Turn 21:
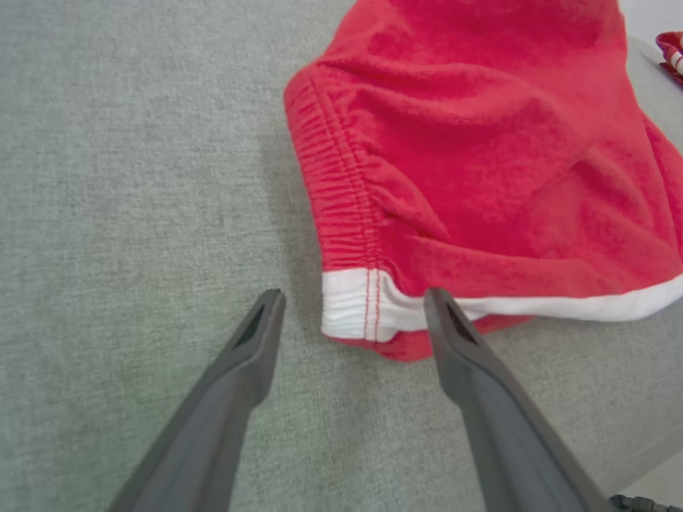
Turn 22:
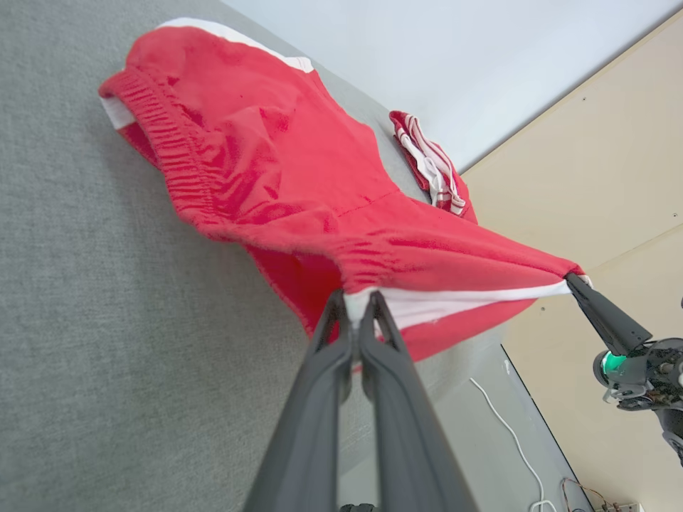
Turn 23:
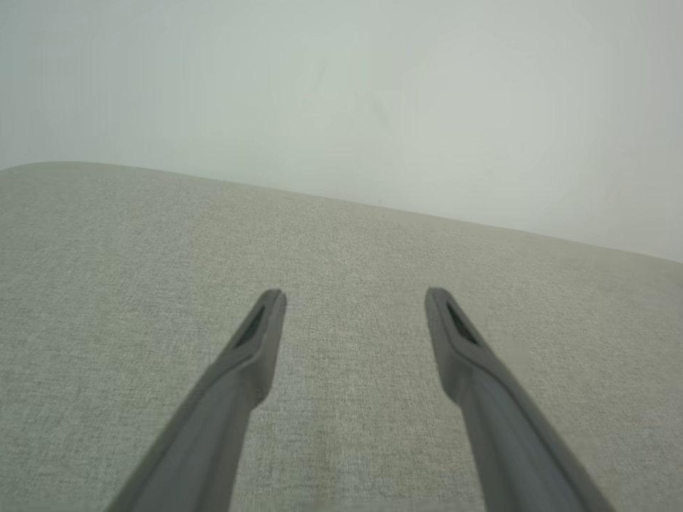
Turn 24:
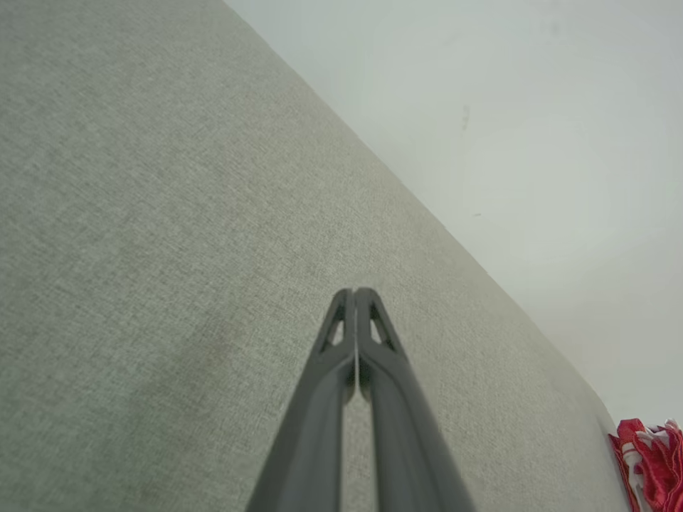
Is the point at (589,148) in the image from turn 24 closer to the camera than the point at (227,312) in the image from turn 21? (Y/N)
N
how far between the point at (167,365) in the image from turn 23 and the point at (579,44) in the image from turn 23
~27.2 inches
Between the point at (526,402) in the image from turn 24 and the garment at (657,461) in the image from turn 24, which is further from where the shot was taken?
the garment at (657,461) in the image from turn 24
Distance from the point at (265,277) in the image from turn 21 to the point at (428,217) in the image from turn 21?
~2.2 inches
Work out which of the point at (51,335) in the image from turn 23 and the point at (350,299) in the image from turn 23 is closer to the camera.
the point at (51,335) in the image from turn 23
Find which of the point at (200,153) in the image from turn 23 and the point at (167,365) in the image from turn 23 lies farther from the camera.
the point at (200,153) in the image from turn 23
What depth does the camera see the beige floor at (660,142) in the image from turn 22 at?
~38.2 inches
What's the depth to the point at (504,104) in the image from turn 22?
~44.5 inches
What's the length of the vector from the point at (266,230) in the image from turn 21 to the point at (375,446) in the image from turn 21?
~3.2 inches
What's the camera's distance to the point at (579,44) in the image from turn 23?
~20.4 inches
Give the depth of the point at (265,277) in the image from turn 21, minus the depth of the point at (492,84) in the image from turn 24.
-15.3 inches
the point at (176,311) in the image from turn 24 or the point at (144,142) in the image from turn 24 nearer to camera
the point at (176,311) in the image from turn 24
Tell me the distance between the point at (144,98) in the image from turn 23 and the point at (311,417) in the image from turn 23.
~21.9 inches
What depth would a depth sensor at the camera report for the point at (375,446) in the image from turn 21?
~4.6 inches
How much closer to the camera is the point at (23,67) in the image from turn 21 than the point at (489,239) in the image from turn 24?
21.6 inches
